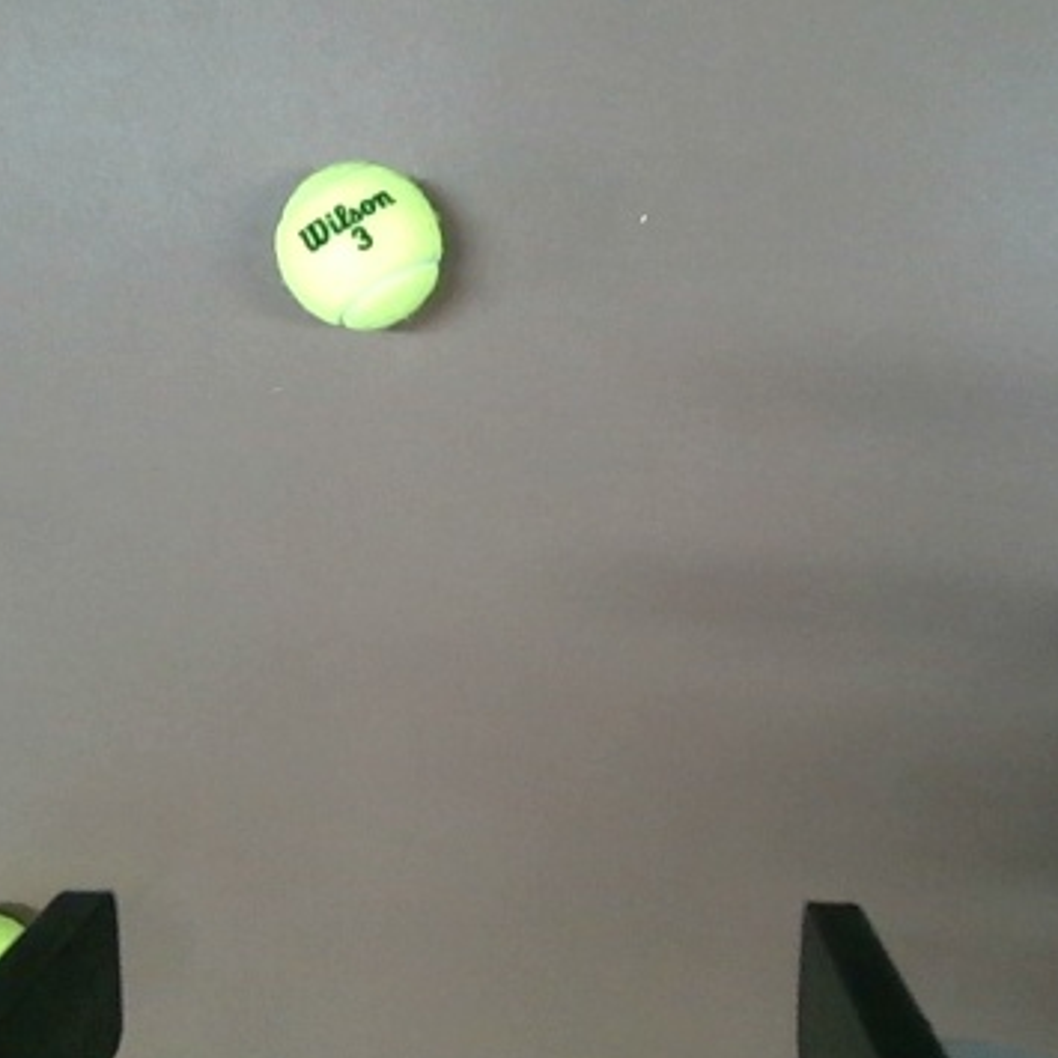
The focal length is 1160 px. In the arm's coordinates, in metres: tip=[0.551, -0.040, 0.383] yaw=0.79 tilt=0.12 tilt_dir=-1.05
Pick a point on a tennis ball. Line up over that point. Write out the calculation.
Tennis ball: at (356, 242)
Going straight down, the gripper lands at: (539, 491)
Offset right in the picture ~ -0.069 m
Offset up in the picture ~ 0.113 m
Picture right, in the arm's axes = (cos(yaw), sin(yaw)) = (cos(0.79), sin(0.79)) = (0.704, 0.710)
Picture up, in the arm's axes = (-sin(yaw), cos(yaw)) = (-0.710, 0.704)
Move = offset right * picture right + offset up * picture up = -0.069 * (0.704, 0.710) + 0.113 * (-0.710, 0.704) = (-0.129, 0.031) m
New position = tip + move = (0.551, -0.040) + (-0.129, 0.031) = (0.422, -0.009) m
Length of the move = sqrt((-0.129)**2 + 0.031**2) = 0.133 m
Lined up already (within 0.02 m)? 0.133 >= 0.02, so no
